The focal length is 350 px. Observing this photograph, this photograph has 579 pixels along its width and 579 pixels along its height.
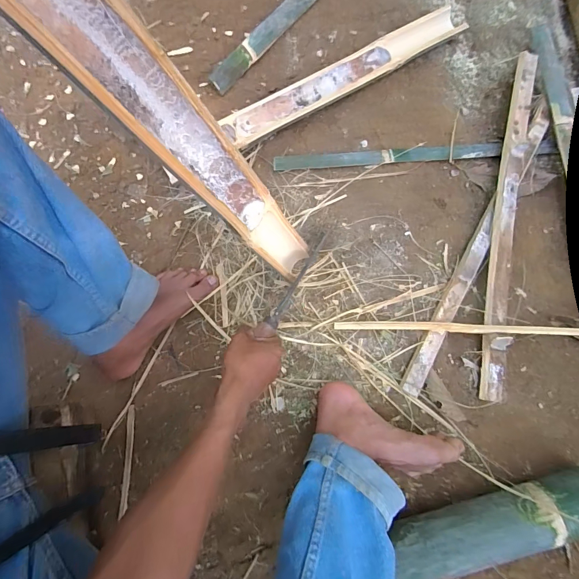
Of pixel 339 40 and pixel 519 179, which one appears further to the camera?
pixel 339 40

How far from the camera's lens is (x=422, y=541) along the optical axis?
479 mm

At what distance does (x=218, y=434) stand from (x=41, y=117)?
759mm

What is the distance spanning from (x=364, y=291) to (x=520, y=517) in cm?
38.7

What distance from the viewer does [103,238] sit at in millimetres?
442

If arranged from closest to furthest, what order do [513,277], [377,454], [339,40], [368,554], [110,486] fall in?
1. [368,554]
2. [377,454]
3. [110,486]
4. [513,277]
5. [339,40]

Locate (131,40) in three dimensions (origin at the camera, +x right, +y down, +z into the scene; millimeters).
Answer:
(-127, -200, 281)

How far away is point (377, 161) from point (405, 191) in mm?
81

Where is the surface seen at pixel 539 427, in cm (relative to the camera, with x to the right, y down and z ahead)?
(40.6, 22.5, 56.8)

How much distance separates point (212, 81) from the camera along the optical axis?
702 millimetres

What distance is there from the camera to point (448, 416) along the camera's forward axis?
56.7 cm

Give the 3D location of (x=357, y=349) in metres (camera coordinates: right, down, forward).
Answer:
(0.116, 0.101, 0.593)

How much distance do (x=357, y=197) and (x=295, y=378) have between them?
35.7 cm

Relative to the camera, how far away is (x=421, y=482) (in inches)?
21.90

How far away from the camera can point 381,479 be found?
444 mm

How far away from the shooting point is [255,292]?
0.628 metres

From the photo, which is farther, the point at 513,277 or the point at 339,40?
the point at 339,40

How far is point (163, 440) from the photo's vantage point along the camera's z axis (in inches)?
22.52

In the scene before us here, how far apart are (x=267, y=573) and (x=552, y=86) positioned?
101.6 cm

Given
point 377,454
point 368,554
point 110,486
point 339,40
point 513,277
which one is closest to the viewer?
point 368,554

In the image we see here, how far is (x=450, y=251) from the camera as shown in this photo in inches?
25.48

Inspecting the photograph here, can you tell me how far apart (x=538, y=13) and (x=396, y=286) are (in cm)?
70.9

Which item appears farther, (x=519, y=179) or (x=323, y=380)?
(x=519, y=179)
